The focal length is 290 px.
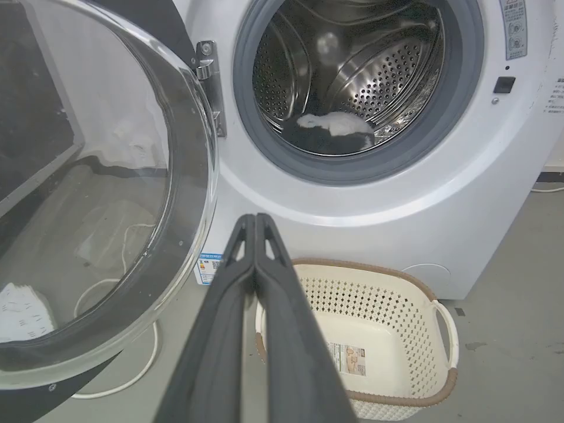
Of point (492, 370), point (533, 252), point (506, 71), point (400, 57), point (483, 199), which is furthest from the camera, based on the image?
point (533, 252)

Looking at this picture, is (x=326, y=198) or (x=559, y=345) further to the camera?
(x=559, y=345)

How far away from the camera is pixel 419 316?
0.546 meters

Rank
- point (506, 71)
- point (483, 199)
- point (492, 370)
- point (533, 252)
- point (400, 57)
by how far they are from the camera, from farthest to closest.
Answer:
1. point (533, 252)
2. point (400, 57)
3. point (492, 370)
4. point (483, 199)
5. point (506, 71)

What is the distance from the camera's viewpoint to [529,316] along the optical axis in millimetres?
656

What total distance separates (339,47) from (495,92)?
422mm

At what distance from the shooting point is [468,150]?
0.460 meters

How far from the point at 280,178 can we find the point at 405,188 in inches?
8.43

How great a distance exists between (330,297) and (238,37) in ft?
1.707

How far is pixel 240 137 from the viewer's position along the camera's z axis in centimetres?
47.0

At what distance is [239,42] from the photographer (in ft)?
1.255

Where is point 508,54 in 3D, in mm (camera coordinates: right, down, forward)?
(295, -205, 375)

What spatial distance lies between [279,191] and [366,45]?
1.519ft

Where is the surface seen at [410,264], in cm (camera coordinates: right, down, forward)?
(25.8, 10.7, 59.6)

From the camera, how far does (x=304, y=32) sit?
2.271 feet

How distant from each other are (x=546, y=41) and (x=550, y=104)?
84 millimetres

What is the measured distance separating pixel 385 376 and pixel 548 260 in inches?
22.95

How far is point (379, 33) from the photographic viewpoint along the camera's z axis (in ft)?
2.213

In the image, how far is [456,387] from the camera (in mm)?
546

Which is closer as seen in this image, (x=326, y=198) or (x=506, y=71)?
(x=506, y=71)

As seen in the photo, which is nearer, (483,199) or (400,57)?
(483,199)

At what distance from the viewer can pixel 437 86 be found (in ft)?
1.425

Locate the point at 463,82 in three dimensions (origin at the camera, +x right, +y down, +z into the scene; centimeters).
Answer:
(24.9, -17.7, 39.9)
